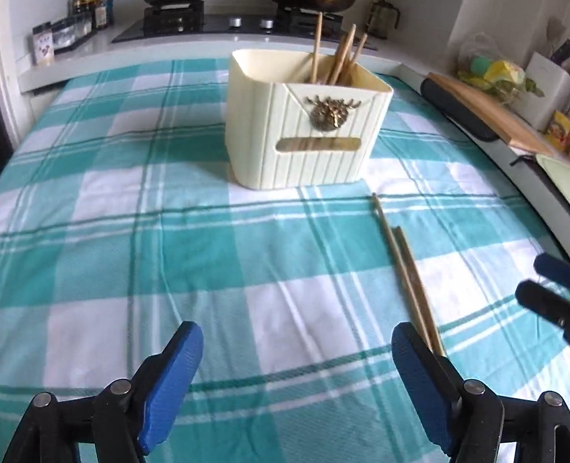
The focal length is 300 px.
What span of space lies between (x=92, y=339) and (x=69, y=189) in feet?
0.654

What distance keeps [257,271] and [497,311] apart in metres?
0.261

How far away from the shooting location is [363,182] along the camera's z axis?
14.41 inches

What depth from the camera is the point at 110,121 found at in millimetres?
395

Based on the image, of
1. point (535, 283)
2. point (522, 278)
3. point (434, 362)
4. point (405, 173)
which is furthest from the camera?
point (405, 173)

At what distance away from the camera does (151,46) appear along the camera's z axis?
53.6cm

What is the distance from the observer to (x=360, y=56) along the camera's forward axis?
2.224 ft

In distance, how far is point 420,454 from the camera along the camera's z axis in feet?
0.522

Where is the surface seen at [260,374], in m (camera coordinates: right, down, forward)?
(-0.018, 0.101, 0.195)

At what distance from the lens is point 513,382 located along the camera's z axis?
20.1 cm

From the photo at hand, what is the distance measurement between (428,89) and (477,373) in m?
0.660

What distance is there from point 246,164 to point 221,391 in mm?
216

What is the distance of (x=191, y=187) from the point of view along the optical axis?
1.031 feet

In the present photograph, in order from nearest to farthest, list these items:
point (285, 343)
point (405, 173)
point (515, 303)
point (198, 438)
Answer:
point (198, 438) < point (285, 343) < point (515, 303) < point (405, 173)

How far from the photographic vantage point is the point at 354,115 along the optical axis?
0.282 meters

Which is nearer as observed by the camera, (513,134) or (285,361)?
(285,361)

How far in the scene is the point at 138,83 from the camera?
19.82 inches

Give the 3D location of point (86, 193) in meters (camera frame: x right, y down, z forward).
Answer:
(-0.227, -0.046, 0.287)

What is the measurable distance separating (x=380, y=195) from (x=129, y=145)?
334 mm

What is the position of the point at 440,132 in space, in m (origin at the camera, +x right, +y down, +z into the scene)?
(0.320, -0.209, 0.538)

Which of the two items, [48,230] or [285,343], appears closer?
[285,343]

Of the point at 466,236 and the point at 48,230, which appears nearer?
the point at 48,230

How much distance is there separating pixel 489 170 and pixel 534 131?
46.3cm
